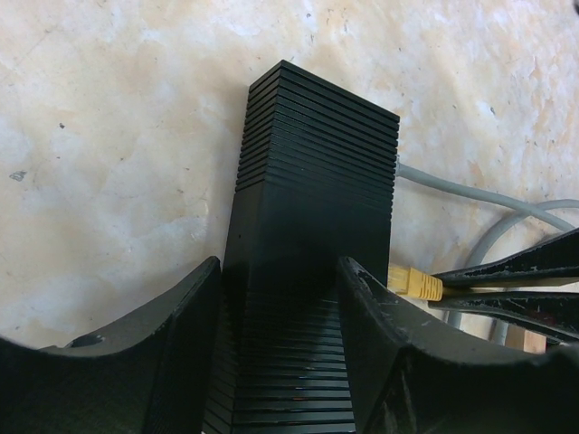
<question>If the yellow plug is the target, is a leftward correction in the camera view the wrong move?</question>
<answer>yes</answer>
<question>Pulling the yellow plug to centre it in the picture: is the leading edge its right or left side?</question>
<answer>left</answer>
